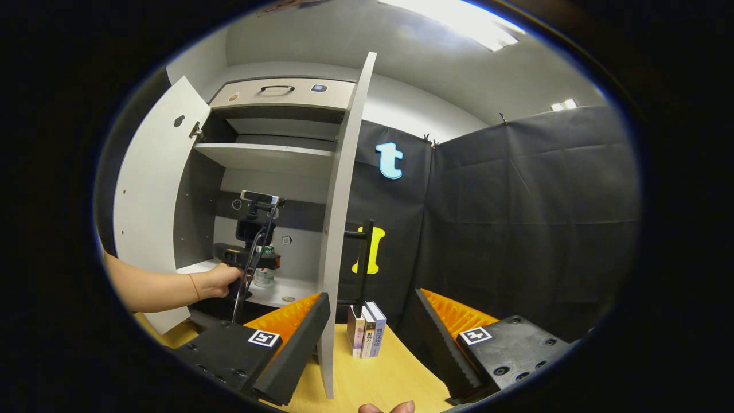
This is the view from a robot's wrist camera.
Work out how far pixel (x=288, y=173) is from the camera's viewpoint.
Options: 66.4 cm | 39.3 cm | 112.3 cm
66.4 cm
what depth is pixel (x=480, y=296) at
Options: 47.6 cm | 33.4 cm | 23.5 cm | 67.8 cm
67.8 cm
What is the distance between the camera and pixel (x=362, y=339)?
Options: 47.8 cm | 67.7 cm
47.8 cm
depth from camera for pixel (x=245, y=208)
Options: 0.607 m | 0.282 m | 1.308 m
0.607 m
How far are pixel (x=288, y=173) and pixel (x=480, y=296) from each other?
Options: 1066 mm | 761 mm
1066 mm
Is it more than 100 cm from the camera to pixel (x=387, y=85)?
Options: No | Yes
Yes
